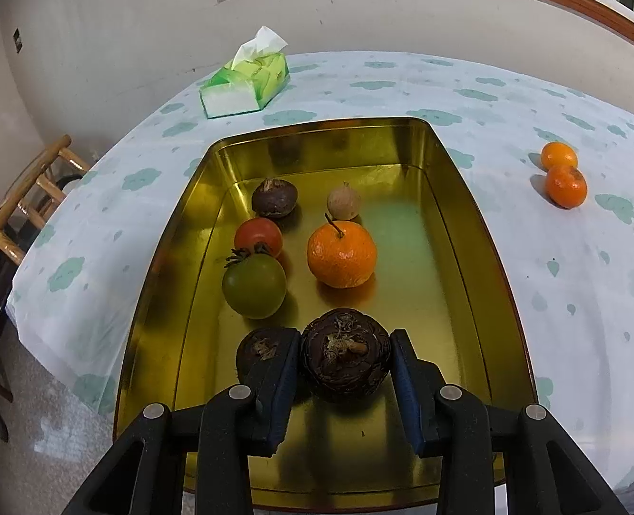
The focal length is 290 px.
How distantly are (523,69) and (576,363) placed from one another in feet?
2.75

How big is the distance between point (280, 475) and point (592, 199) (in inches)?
13.48

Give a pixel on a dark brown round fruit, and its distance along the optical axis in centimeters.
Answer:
(344,354), 10.2 centimeters

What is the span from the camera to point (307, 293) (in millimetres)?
177

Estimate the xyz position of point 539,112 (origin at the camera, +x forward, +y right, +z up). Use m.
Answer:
(0.305, 0.329, 0.224)

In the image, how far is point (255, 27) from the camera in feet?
2.31

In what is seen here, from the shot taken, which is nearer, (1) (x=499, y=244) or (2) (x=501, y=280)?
(2) (x=501, y=280)

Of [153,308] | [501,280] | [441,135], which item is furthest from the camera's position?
[441,135]

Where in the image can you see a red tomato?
(259, 235)

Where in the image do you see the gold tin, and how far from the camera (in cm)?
(456, 204), 16.1 cm

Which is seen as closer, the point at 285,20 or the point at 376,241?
the point at 376,241

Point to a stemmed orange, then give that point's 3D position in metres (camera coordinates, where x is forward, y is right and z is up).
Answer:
(341, 254), at (0.152, 0.013, 0.002)

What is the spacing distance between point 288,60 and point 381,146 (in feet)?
1.57

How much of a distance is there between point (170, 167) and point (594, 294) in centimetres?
43.3

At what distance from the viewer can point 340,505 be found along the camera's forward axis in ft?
0.33

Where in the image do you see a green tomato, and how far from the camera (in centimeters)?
[254, 285], 15.3 centimeters

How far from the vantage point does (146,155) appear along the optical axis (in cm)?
35.3

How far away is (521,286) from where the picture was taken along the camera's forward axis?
15.5 cm

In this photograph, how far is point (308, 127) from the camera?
0.699ft

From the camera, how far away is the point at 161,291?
148mm

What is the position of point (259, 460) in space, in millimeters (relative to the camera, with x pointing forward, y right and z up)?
(120, -31, -101)

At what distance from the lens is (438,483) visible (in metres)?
0.10
